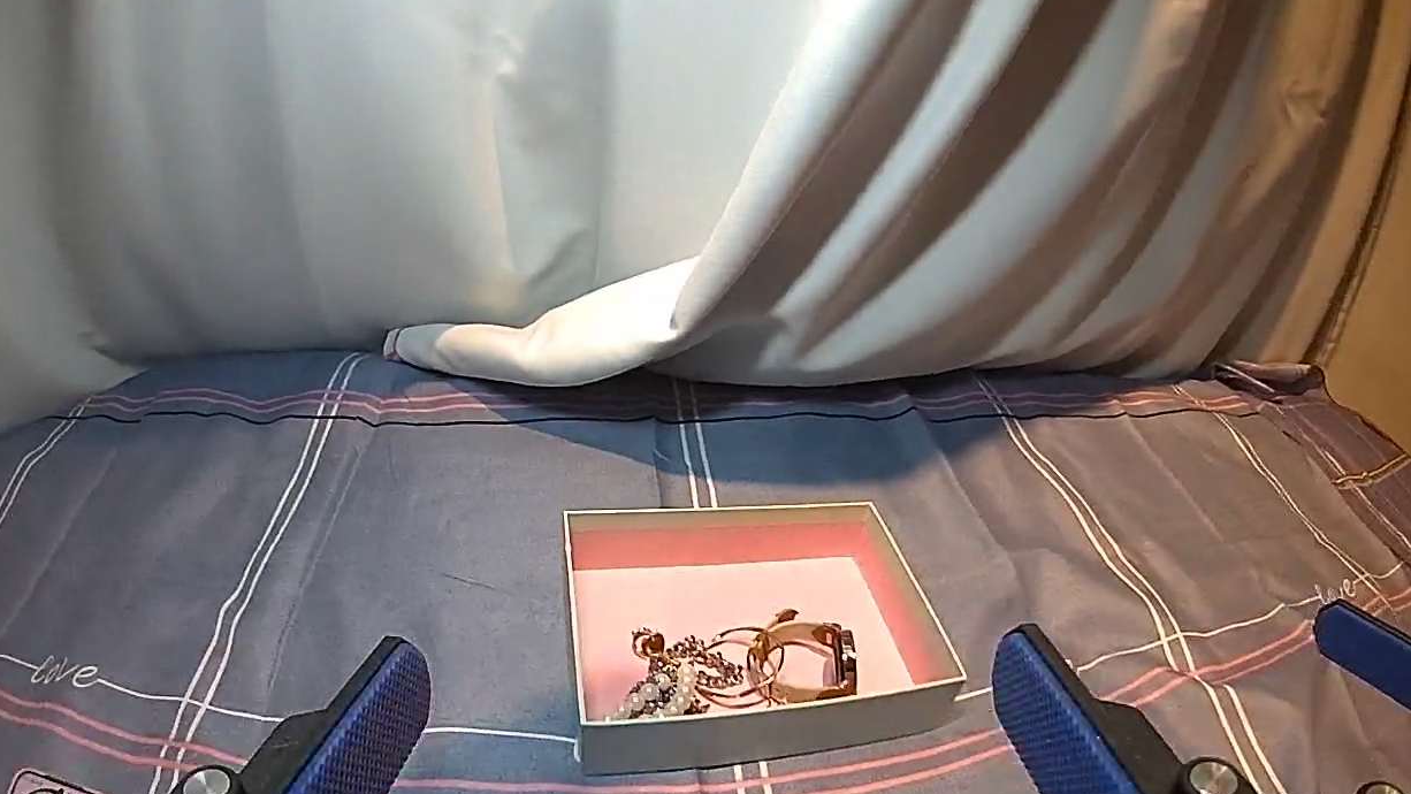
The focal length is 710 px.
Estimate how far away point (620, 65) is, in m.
0.408
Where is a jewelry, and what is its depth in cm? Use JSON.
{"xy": [689, 679], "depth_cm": 36.6}
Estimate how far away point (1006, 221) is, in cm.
48.7
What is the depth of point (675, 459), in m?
0.536
